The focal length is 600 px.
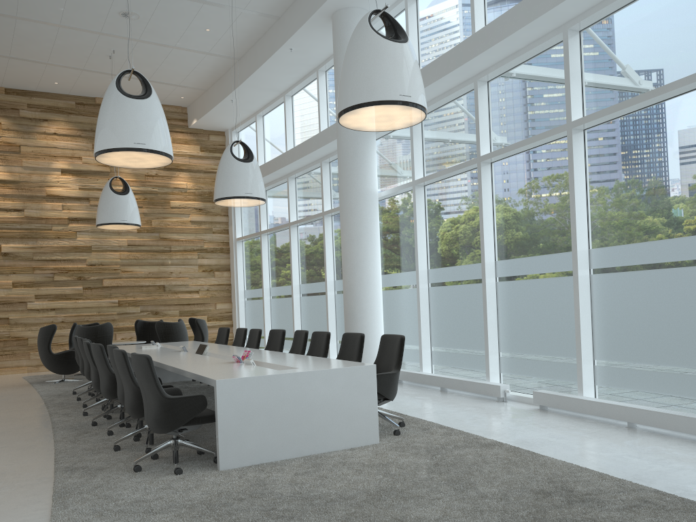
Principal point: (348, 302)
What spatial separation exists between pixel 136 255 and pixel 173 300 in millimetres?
1442

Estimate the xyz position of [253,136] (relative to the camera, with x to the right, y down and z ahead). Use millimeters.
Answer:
(-2417, -4274, 15474)

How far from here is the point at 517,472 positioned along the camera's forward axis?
443 cm

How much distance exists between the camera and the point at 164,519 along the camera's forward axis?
3.74 m

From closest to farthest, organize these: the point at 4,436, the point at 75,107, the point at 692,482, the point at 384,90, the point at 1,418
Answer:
the point at 692,482
the point at 384,90
the point at 4,436
the point at 1,418
the point at 75,107

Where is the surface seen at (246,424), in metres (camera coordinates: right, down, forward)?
(-0.83, 1.00, 4.93)

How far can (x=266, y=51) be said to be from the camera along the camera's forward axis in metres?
11.8

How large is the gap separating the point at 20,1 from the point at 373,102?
27.2 feet

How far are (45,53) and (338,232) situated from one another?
7.07 m

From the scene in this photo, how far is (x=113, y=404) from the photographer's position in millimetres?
7845

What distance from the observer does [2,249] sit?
45.9ft

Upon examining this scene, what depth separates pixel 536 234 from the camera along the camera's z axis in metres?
7.37

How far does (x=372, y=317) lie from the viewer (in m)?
9.86

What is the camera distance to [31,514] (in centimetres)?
399

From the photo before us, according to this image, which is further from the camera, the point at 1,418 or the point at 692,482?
the point at 1,418

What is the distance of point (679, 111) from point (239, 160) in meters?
6.49

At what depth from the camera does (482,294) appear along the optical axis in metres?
8.34

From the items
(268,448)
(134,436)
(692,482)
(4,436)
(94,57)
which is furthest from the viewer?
(94,57)

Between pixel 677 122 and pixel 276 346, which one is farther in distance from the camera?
pixel 276 346

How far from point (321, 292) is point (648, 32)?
8082mm

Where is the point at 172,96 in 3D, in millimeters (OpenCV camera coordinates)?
(-4403, -5177, 15104)

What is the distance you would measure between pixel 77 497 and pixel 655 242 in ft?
18.2

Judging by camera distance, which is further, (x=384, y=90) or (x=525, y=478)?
(x=384, y=90)
